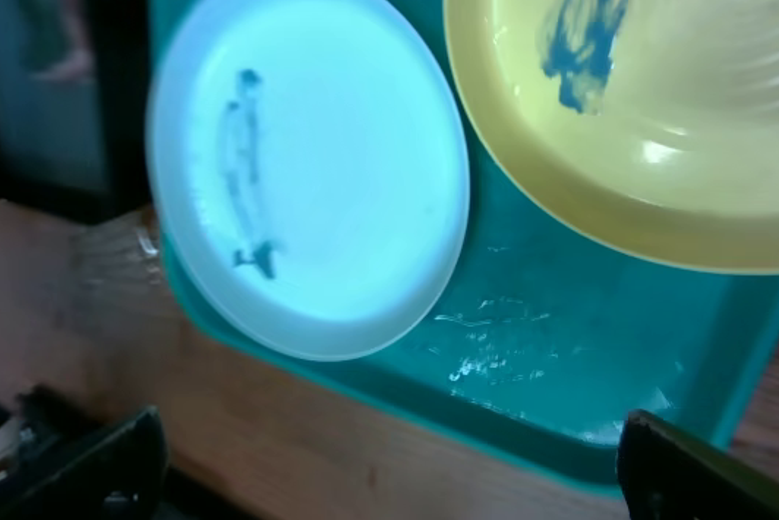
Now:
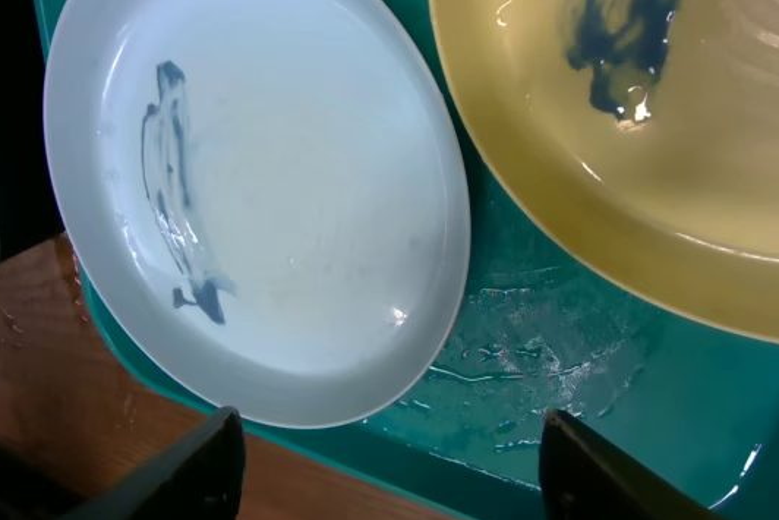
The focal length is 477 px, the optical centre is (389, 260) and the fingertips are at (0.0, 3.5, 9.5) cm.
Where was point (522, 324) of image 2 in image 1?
[508, 278]
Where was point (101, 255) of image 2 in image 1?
[181, 221]
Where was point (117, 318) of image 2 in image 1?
[190, 271]
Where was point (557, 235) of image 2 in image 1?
[537, 198]
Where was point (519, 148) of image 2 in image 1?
[506, 134]
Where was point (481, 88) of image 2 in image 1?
[482, 94]
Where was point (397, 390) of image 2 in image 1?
[406, 326]
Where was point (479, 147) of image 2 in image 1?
[478, 132]
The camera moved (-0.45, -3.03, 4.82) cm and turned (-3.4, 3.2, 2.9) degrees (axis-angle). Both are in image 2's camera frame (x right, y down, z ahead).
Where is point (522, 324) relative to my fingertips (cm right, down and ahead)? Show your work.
Same point in image 1: (508, 278)
Lens distortion: small
With the camera's turn undone = (508, 278) rotated by (3.4, -3.2, -2.9) degrees = (480, 244)
Parallax in y = 244 - 324 = -80 px
Pixels from centre = 244 - 260 = -16 px
Depth = (focal length × move down - pixels from centre × move ahead) / parallax = (477 × (-3.03) - (-16) × 4.82) / (-80) = (-1445.31 - (-77.12)) / (-80) = -1368.19 / (-80) = 17.1 cm
Right of the camera = (x - centre x) × depth / focal length = (522 - 389) × 17.1 / 477 = 4.8 cm
Down from the camera = (y - centre y) × depth / focal length = (324 - 260) × 17.1 / 477 = 2.3 cm
From the fingertips = (right, down, depth) - fingertips = (4.8, 2.3, 17.1) - (0.0, 3.5, 9.5) = (4.8, -1.2, 7.6) cm
Between the fingers? no
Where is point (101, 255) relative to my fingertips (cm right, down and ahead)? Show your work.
Same point in image 1: (181, 221)
Lens distortion: small
With the camera's turn undone = (181, 221) rotated by (3.4, -3.2, -2.9) degrees = (145, 203)
Parallax in y = 203 - 255 = -52 px
Pixels from centre = 203 - 260 = -57 px
Depth = (focal length × move down - pixels from centre × move ahead) / parallax = (477 × (-3.03) - (-57) × 4.82) / (-52) = (-1445.31 - (-274.74)) / (-52) = -1170.57 / (-52) = 22.5 cm
Right of the camera = (x - centre x) × depth / focal length = (101 - 389) × 22.5 / 477 = -13.6 cm
Down from the camera = (y - centre y) × depth / focal length = (255 - 260) × 22.5 / 477 = -0.2 cm
From the fingertips = (right, down, depth) - fingertips = (-13.6, -0.2, 22.5) - (0.0, 3.5, 9.5) = (-13.6, -3.7, 13.0) cm
Between the fingers? no
